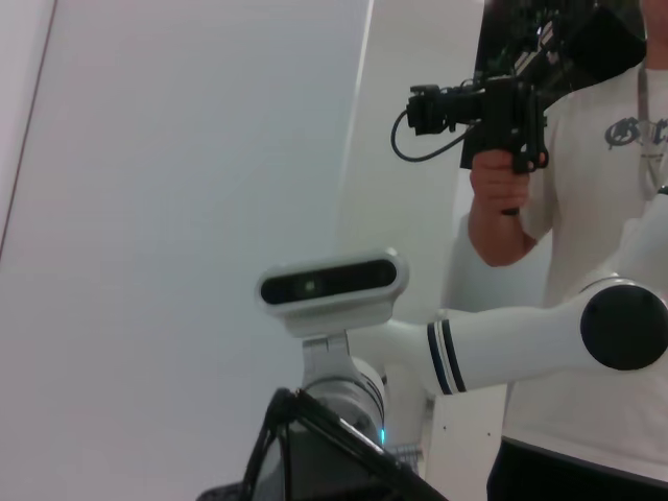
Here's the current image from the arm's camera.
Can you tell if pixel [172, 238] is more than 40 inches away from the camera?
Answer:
No.
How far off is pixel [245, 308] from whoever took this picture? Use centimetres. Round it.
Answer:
78
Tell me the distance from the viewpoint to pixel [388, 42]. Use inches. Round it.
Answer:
76
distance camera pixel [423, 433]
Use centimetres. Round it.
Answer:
170
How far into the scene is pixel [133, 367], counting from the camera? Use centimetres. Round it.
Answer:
77
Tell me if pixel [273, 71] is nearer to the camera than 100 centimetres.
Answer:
Yes.
